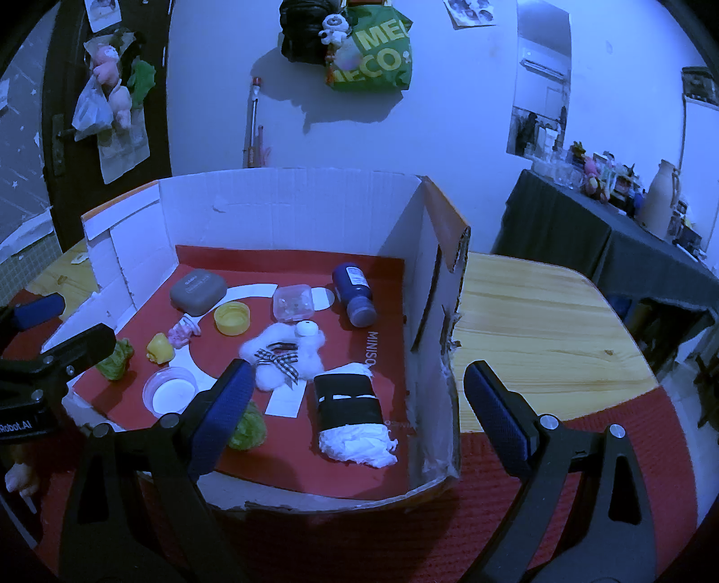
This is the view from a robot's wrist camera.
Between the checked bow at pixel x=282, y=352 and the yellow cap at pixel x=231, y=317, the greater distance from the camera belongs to the yellow cap.
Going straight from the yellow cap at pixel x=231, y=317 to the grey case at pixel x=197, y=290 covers 0.050m.
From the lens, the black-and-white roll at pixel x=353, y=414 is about 0.129m away.
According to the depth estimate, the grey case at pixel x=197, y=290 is 0.223m from the camera.
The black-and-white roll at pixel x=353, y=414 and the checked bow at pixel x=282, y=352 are 0.070m apart.
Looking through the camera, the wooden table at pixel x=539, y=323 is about 0.240m away.
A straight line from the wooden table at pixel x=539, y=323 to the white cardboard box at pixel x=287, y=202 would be 0.278m long.
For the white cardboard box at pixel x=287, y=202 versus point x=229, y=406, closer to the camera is point x=229, y=406.
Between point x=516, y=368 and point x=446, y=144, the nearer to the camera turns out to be point x=516, y=368.
